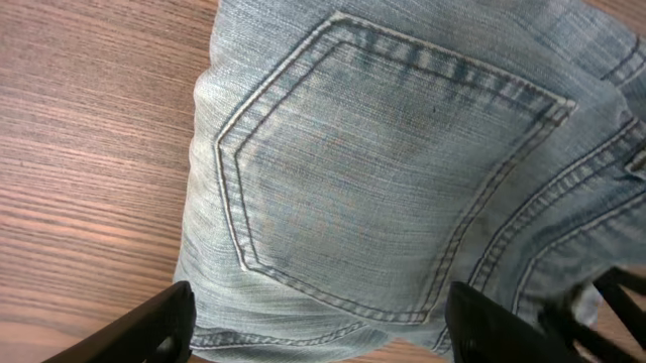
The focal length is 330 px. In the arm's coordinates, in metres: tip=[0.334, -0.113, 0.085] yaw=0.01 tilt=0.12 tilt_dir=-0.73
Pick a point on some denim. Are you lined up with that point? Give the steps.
Denim: pixel (418, 145)
Where the gripper would land: (308, 179)
Offset right in the image: about 0.052 m
Offset up in the image: about 0.014 m
Image right, in the arm's axes = (cos(yaw), sin(yaw)) = (cos(0.01), sin(0.01)) = (1.000, 0.010)
Image up, in the arm's axes = (-sin(yaw), cos(yaw)) = (-0.010, 1.000)
Move = offset right * image right + offset up * image up = 0.052 * (1.000, 0.010) + 0.014 * (-0.010, 1.000) = (0.052, 0.015) m
Goal = tip + move = (0.334, -0.113) + (0.052, 0.015) = (0.386, -0.098) m
Distance to move = sqrt(0.052^2 + 0.015^2) = 0.054 m
Lined up (within 0.02 m)? 0.054 >= 0.02, so no
